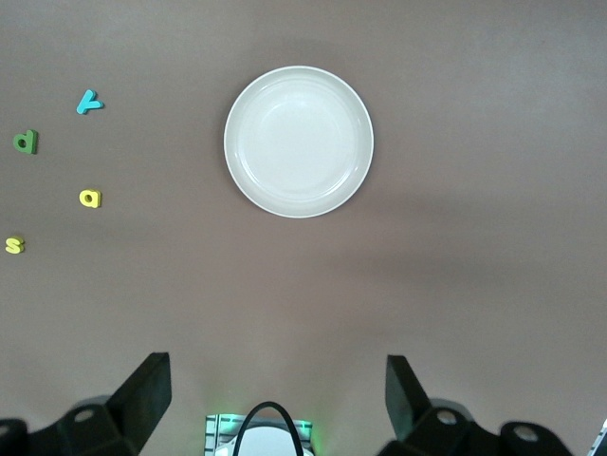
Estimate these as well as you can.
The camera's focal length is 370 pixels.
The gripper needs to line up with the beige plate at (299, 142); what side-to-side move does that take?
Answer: right: 5 millimetres
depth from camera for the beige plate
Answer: roughly 504 millimetres
